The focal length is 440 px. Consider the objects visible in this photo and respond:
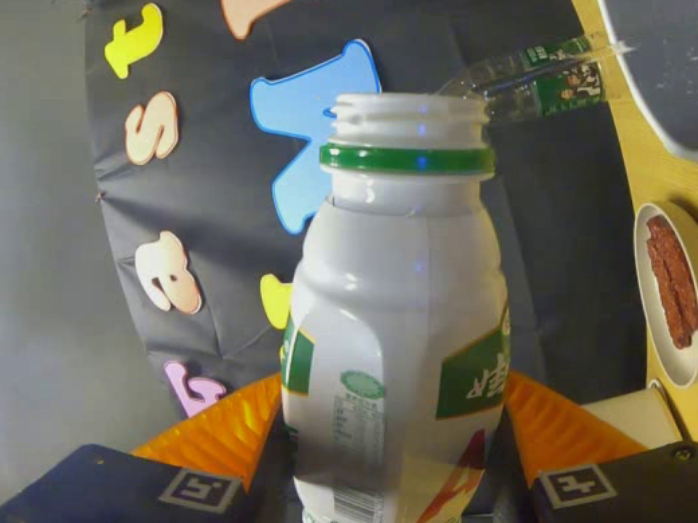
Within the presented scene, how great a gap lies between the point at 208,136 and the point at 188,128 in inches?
2.67

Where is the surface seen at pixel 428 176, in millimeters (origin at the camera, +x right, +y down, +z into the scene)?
(15, -19, 82)

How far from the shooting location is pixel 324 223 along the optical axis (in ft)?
0.307

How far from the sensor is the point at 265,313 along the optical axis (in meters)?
0.957

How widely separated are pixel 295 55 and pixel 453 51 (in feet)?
0.993

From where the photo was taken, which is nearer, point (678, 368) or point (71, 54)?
point (678, 368)

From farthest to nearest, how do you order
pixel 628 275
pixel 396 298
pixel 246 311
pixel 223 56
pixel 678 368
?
pixel 246 311 → pixel 223 56 → pixel 628 275 → pixel 678 368 → pixel 396 298

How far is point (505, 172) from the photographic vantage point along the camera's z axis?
2.147ft

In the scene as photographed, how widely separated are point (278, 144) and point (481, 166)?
783 mm

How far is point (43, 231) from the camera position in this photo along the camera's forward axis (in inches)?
60.68

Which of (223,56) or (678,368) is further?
(223,56)

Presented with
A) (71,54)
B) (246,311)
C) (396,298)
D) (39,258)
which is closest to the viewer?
(396,298)

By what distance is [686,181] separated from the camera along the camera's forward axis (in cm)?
29.4

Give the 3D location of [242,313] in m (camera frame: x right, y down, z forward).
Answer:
(-0.244, 0.141, 0.988)

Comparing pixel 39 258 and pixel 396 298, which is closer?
pixel 396 298

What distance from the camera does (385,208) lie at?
0.282 ft

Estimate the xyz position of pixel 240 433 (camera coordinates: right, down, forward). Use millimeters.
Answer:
(-28, 51, 102)

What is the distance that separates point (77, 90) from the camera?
1328mm

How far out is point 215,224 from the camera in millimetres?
942

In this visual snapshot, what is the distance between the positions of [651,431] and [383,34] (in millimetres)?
782

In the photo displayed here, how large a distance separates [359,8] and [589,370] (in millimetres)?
861

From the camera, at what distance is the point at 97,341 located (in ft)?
5.777

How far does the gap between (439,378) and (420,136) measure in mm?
57
